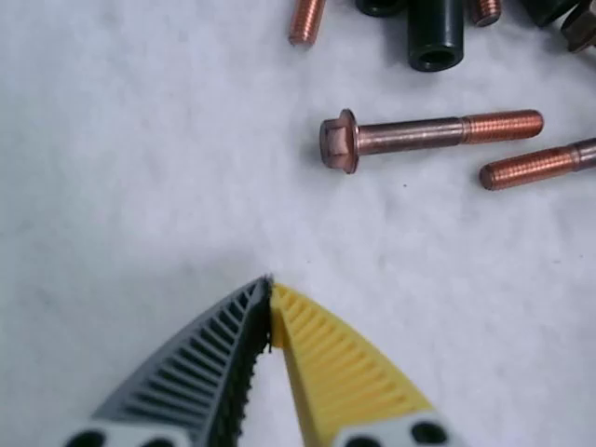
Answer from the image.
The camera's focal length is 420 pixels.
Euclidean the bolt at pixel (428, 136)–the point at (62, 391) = 14 cm
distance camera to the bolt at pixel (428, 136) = 14 cm
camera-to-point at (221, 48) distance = 15 cm
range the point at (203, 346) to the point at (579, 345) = 12 cm
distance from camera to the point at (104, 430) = 7 cm
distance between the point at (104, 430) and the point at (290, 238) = 8 cm
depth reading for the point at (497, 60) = 15 cm
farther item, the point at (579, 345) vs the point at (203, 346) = the point at (579, 345)
